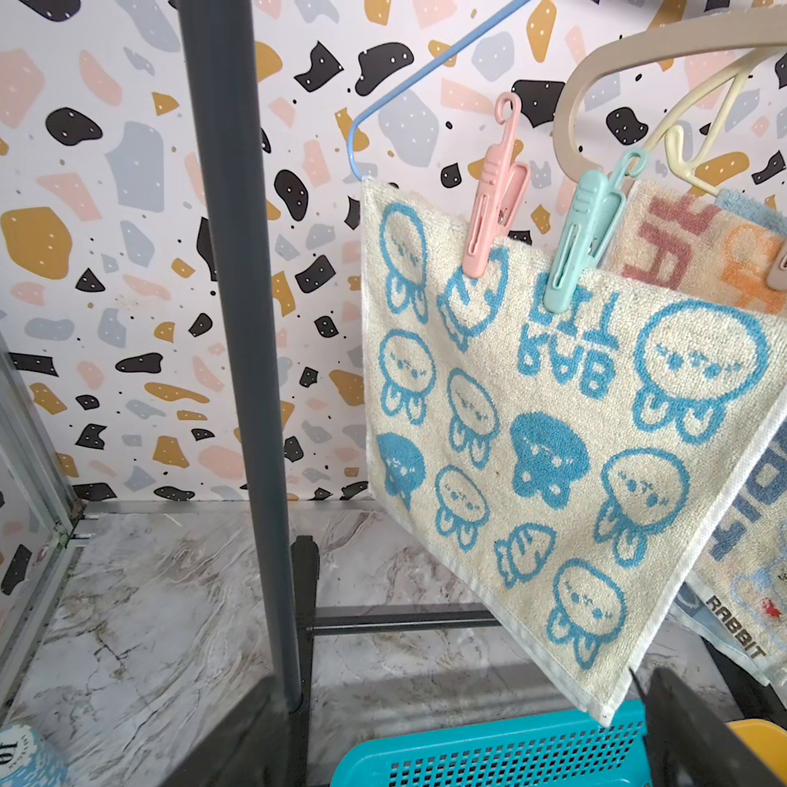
**Question:** Give the straight-line distance between the cream towel at pixel x=524, y=467 and the tool tip.
1: 0.12m 2: 0.20m
**Answer:** 2

